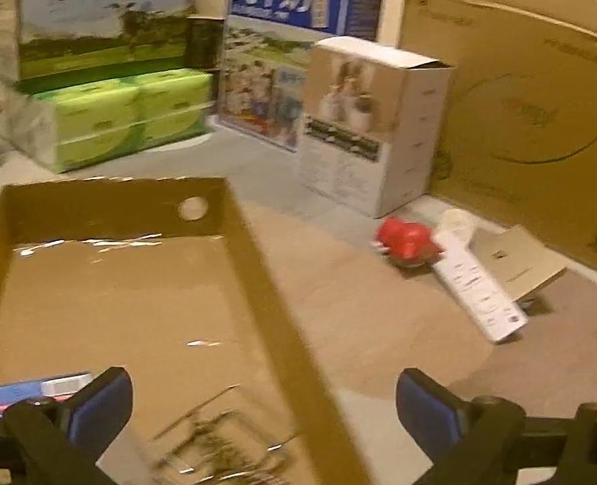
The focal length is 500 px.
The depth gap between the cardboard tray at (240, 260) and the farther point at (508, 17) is 9 cm.
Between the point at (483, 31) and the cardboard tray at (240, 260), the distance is 41 cm.
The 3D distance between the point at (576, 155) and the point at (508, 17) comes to 18 cm.
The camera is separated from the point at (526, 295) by 43 cm.
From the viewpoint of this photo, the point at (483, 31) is 54 cm away.
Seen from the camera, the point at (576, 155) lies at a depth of 52 cm.
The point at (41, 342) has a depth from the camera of 32 cm.
